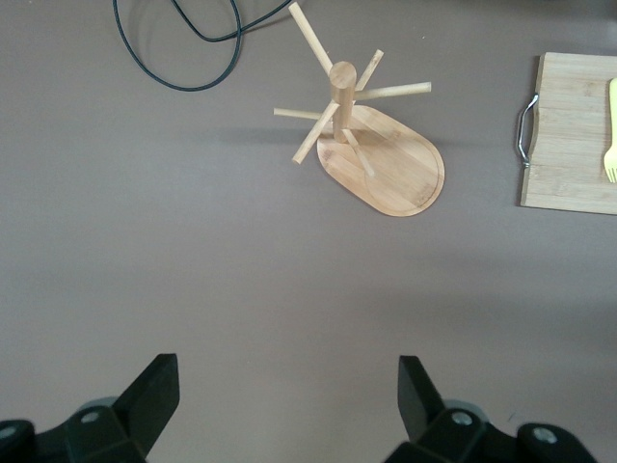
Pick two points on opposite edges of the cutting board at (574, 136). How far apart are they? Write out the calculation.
True span ~ 23.7 cm
Edge pixels: (568, 209), (581, 55)
Span in the image = sqrt((581 - 568)**2 + (209 - 55)**2) = 155 px
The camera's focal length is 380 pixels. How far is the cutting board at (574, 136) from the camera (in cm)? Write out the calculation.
Distance from the camera = focal length * true span / span in the image = 380 * 23.7 / 155 = 58.1 cm
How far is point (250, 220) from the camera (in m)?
0.64
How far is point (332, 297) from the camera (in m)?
0.64
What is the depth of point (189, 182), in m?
0.64
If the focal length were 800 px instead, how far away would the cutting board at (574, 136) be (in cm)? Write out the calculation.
Distance from the camera = focal length * true span / span in the image = 800 * 23.7 / 155 = 122.3 cm
